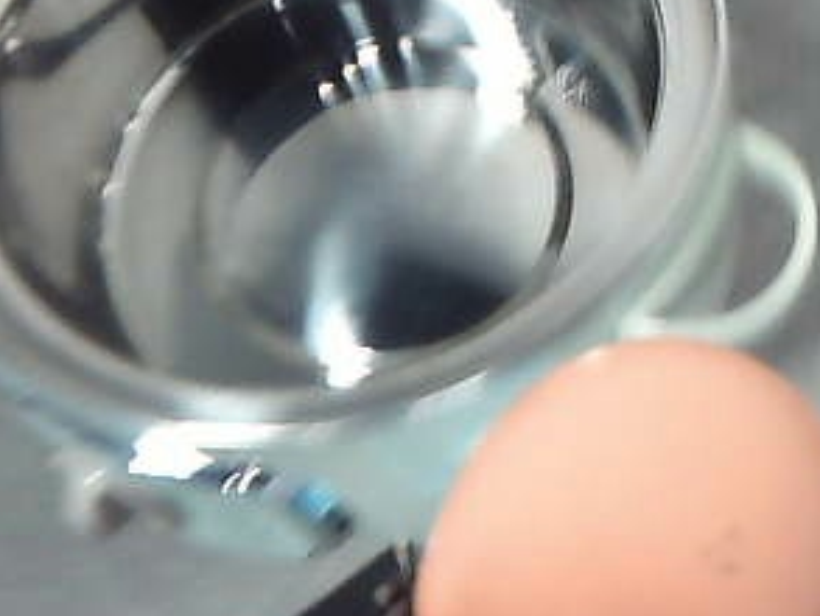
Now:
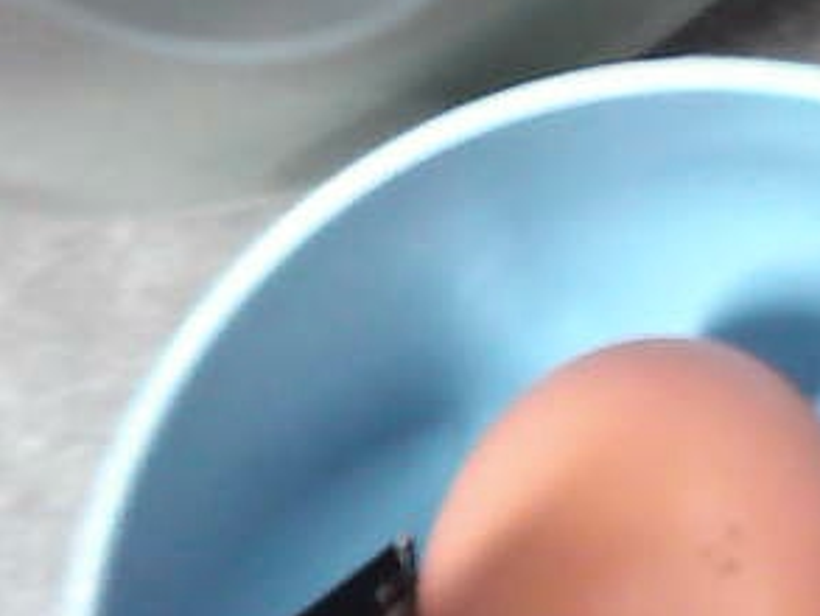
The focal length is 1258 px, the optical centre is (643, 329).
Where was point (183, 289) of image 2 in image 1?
hidden
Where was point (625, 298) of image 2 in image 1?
hidden
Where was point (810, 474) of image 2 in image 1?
moved
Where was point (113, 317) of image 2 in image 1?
hidden
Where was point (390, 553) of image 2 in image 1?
on the gripper
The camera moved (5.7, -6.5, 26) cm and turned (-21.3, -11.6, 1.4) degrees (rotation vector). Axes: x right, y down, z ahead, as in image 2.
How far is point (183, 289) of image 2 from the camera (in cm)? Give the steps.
In image 1: hidden, so can't triangulate
Depth by eye ~ 18.5 cm
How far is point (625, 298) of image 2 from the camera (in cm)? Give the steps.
In image 1: hidden, so can't triangulate
Depth by eye ~ 14.6 cm
